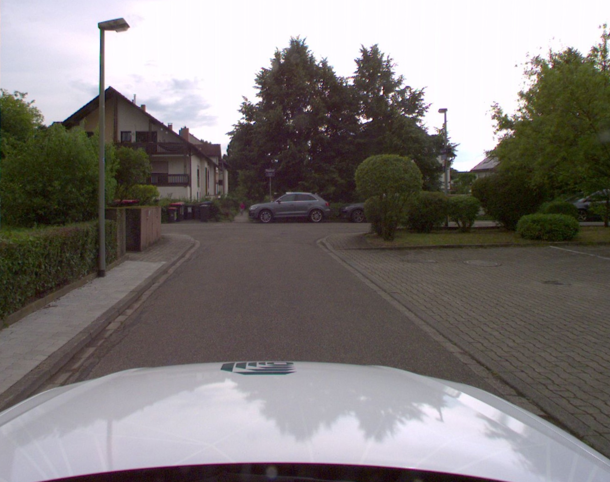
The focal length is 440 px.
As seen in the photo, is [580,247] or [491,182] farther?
[491,182]

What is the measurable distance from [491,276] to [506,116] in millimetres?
8152

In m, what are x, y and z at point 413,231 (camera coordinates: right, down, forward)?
(3.86, -0.42, 16.91)

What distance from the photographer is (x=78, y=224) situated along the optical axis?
24.3 ft

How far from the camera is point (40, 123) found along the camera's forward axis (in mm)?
55392

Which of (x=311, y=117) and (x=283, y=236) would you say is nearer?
(x=283, y=236)

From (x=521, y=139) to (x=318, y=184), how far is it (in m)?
12.9

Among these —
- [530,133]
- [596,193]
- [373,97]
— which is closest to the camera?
[530,133]

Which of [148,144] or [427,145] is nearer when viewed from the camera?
[427,145]

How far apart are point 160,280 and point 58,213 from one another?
2220mm

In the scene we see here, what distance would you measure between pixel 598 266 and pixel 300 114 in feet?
62.3

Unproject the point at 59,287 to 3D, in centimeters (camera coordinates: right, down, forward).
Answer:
(-363, 68, 625)

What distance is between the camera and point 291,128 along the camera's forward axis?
2482 cm

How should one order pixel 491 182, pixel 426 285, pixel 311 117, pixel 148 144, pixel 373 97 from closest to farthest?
pixel 426 285, pixel 491 182, pixel 311 117, pixel 373 97, pixel 148 144

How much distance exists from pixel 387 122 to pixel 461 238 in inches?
681

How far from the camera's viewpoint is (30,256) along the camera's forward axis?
201 inches

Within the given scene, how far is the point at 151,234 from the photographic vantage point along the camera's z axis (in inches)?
473

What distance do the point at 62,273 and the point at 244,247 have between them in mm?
6690

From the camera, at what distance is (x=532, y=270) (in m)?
9.83

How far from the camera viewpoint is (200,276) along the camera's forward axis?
831cm

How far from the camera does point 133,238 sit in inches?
427

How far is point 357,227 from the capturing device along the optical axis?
20323 mm

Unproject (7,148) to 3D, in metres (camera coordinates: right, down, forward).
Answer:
(-5.73, -1.74, 7.79)
